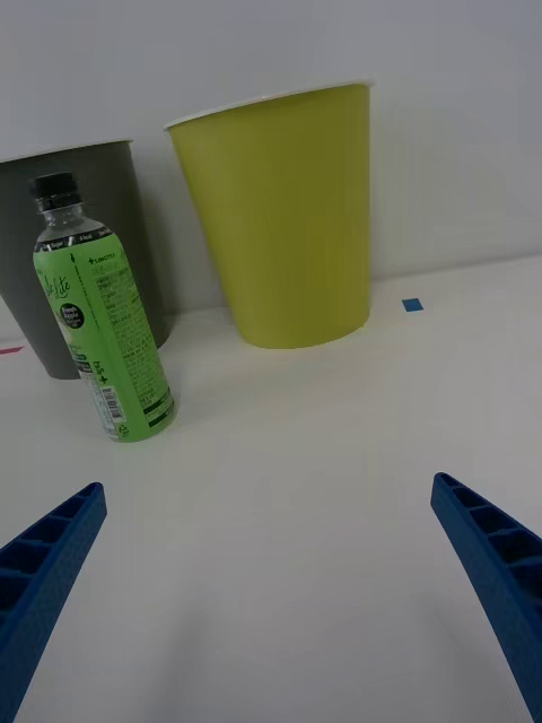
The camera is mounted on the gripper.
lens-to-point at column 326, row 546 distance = 10 inches.
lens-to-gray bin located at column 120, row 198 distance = 18 inches.
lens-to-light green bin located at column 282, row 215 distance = 16 inches.
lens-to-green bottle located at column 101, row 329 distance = 13 inches.
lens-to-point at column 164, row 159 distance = 22 inches.
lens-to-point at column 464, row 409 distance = 13 inches.
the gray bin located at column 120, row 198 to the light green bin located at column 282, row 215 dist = 7 inches.
